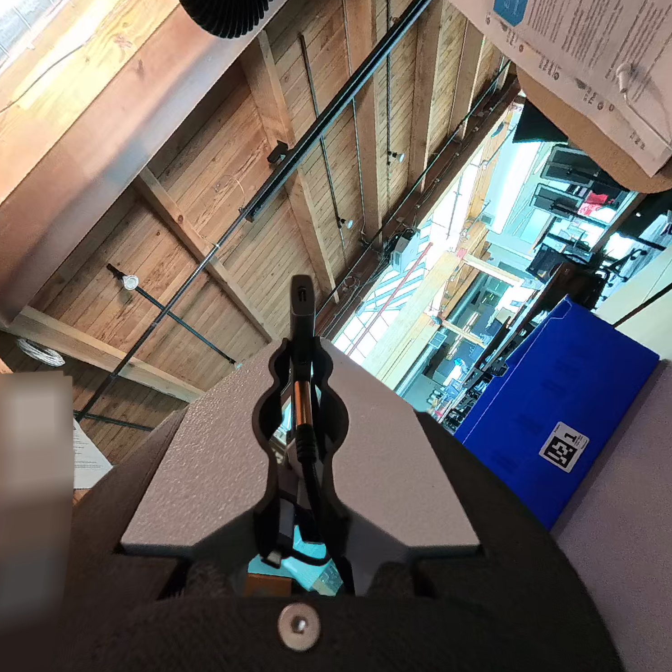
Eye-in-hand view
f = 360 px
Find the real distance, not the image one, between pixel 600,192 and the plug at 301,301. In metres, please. 4.50 m
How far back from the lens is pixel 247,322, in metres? 4.78 m
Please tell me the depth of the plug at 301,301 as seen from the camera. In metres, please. 0.13 m
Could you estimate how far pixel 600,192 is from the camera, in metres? 3.74 m
